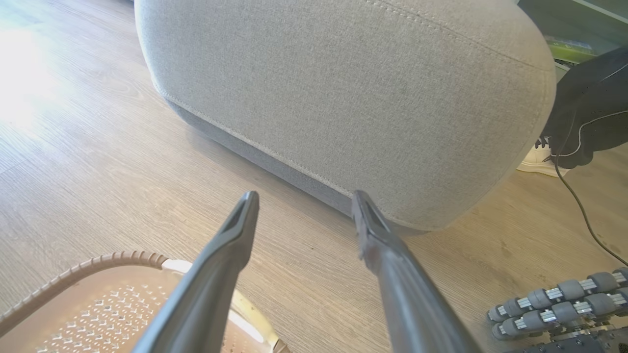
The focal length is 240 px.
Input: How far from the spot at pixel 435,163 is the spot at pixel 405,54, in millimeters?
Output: About 118 millimeters
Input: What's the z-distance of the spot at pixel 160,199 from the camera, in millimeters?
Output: About 405 millimeters
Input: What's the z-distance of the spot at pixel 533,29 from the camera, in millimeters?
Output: About 229 millimeters
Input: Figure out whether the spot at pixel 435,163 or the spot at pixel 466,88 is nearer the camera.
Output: The spot at pixel 466,88
